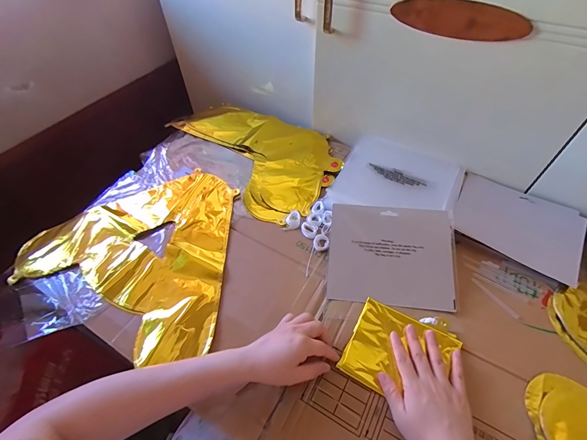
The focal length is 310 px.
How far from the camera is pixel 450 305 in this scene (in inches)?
18.58

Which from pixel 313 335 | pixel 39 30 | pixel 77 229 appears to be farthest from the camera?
pixel 39 30

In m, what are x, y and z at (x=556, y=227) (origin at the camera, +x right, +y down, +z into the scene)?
(0.474, 0.013, 0.561)

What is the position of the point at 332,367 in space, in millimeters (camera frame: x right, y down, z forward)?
(53, 200, 423)

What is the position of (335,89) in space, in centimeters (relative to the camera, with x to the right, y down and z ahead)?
(8.8, -27.7, 65.9)

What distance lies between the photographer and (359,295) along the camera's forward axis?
484mm

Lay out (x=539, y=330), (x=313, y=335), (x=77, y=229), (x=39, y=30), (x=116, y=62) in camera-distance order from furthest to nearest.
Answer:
(x=116, y=62), (x=39, y=30), (x=77, y=229), (x=539, y=330), (x=313, y=335)

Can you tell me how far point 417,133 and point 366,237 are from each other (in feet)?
1.004

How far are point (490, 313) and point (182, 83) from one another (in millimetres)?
998

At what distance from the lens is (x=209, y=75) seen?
100.6cm

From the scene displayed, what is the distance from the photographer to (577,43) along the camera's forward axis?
0.513m

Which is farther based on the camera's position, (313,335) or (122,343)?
(122,343)

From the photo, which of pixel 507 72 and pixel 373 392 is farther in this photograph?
pixel 507 72

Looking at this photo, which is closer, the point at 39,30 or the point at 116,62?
the point at 39,30

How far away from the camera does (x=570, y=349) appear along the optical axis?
43.6 centimetres

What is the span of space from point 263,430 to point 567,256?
0.555m

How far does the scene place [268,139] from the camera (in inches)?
28.19

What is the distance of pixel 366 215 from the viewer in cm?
53.4

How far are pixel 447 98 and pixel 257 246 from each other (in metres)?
0.483

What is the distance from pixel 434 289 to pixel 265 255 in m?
0.275

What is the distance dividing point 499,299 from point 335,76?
1.653 feet

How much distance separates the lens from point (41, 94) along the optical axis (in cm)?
85.0

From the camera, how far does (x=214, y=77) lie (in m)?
1.007
